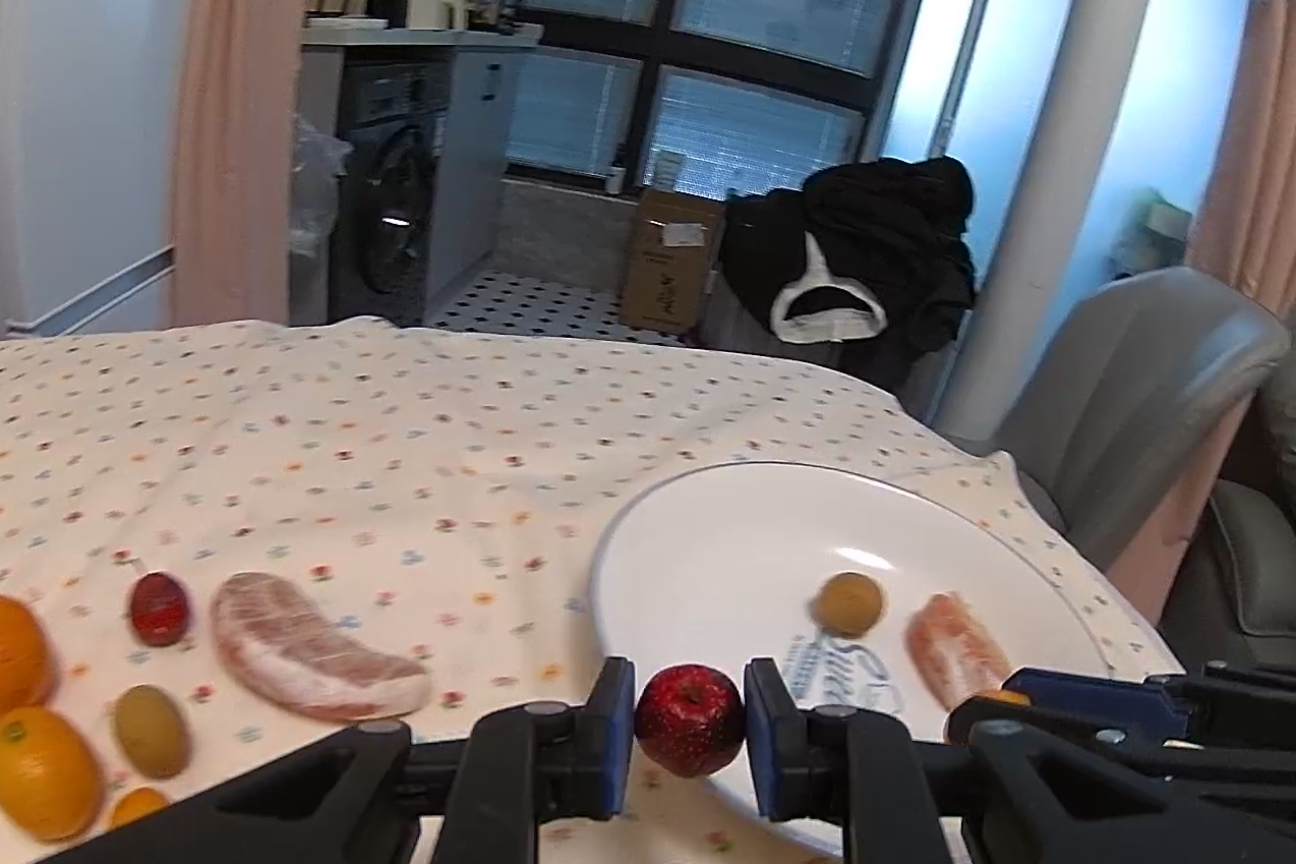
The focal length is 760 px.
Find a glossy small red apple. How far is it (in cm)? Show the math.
Location: (689, 718)
Edge pixels: (689, 664), (689, 778)
Size in pixels = 778 - 664 = 114 px
True size ≈ 2.1 cm
Distance = focal length * true size / size in pixels = 760 * 2.1 / 114 = 14.0 cm
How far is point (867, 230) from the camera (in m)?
1.120
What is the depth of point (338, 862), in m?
0.060
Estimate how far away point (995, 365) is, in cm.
123.3
